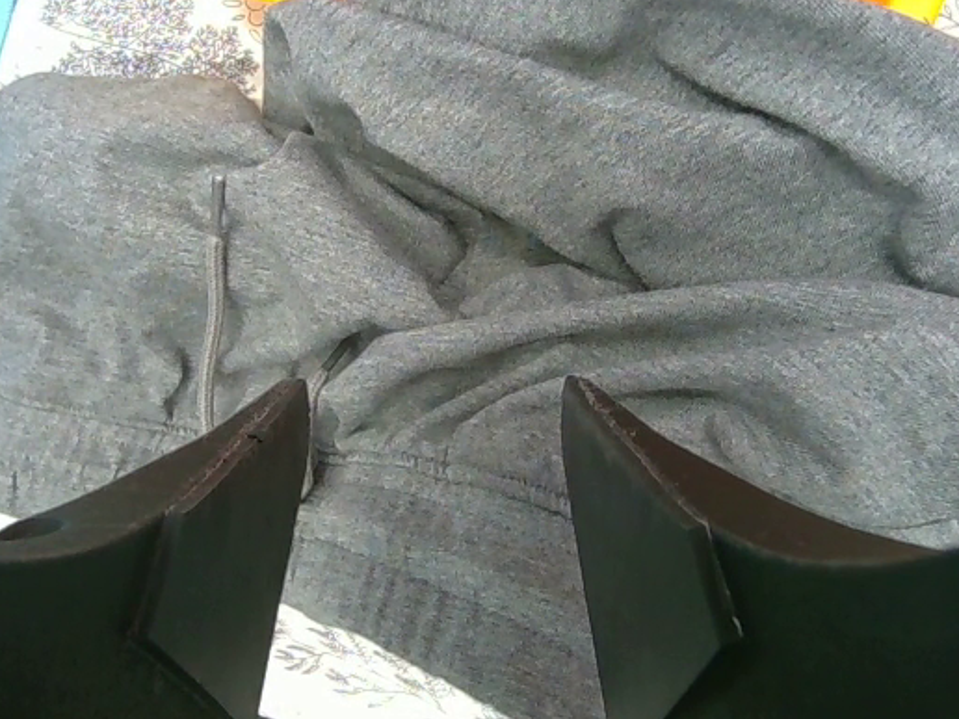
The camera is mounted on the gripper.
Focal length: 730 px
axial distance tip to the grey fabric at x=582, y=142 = 2.7 in.
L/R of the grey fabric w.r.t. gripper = Right.
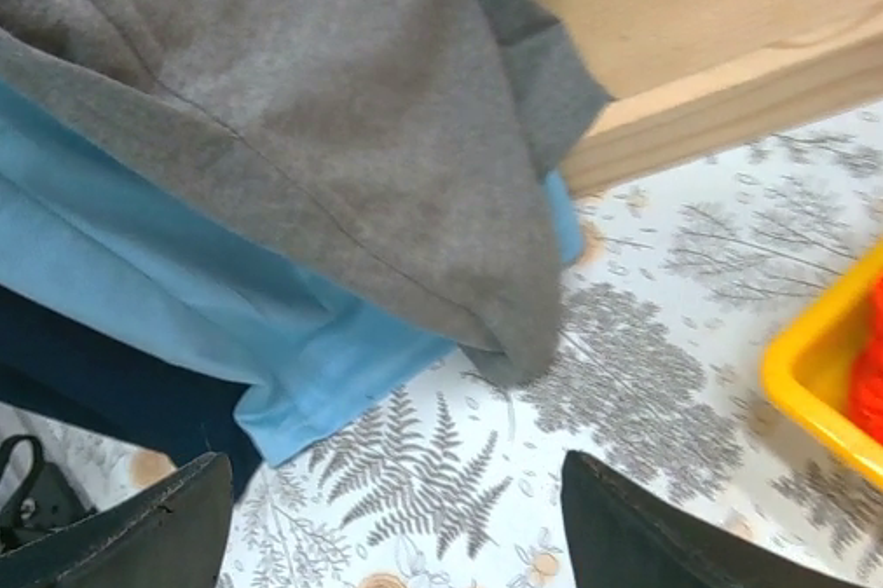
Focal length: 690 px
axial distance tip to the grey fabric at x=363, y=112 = 6.9 in.
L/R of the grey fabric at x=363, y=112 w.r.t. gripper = Left.
